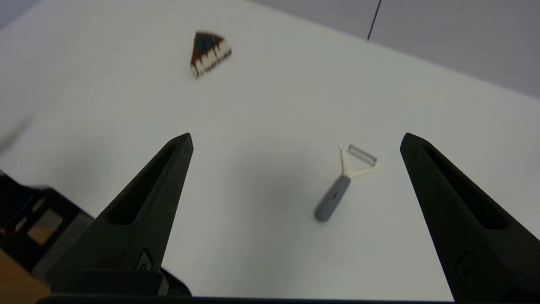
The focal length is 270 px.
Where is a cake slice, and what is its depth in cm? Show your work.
Pixel: (212, 50)
Edge pixels: (194, 38), (215, 65)
Apparent size = √((215 - 194)² + (65 - 38)²) = 34 px
True size ≈ 6.9 cm
Depth = focal length × true size / apparent size = 270 × 6.9 / 34 = 54.8 cm
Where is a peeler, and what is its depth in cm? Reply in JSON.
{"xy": [329, 204], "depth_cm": 43.2}
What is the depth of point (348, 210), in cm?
43.9
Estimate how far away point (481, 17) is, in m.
0.439
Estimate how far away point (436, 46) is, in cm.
51.9
